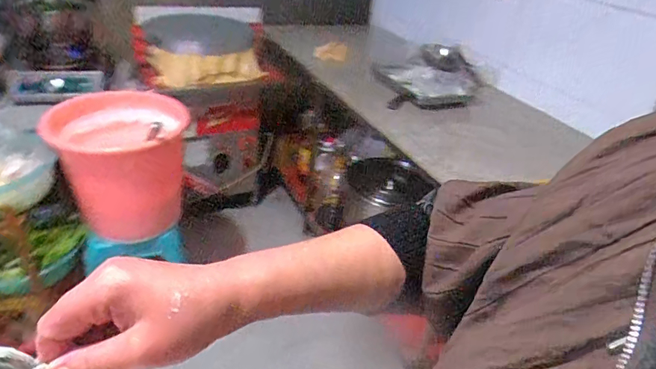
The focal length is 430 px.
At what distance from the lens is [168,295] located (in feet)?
0.875

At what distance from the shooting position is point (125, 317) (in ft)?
0.870

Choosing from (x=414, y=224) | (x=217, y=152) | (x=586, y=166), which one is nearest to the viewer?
(x=586, y=166)

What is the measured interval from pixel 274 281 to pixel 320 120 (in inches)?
65.00

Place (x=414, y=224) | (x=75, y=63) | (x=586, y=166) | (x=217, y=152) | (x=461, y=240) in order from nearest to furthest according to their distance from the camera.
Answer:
(x=586, y=166)
(x=461, y=240)
(x=414, y=224)
(x=75, y=63)
(x=217, y=152)

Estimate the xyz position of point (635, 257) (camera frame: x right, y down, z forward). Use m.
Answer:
(0.138, 0.033, 0.194)

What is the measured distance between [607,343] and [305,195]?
197.3 centimetres

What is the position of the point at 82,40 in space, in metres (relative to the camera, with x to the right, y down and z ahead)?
(-0.873, -0.512, 1.532)

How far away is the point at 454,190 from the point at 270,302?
0.574ft

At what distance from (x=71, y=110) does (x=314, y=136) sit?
97.5cm

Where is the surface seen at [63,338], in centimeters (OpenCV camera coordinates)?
(-15.9, 9.2, 25.9)

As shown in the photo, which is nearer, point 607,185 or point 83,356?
point 607,185

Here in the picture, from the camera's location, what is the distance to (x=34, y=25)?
4.731ft

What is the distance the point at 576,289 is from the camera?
20.4 centimetres

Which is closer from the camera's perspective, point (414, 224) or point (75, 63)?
point (414, 224)

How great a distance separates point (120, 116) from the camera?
1.386m

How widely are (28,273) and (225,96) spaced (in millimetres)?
931

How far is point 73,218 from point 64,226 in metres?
0.033

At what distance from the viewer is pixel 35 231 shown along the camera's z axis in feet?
3.927

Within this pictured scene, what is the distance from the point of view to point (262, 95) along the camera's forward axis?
1776 millimetres

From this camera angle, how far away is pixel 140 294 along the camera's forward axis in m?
0.260

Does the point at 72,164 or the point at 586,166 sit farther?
the point at 72,164

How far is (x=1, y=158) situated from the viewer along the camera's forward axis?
1.092m
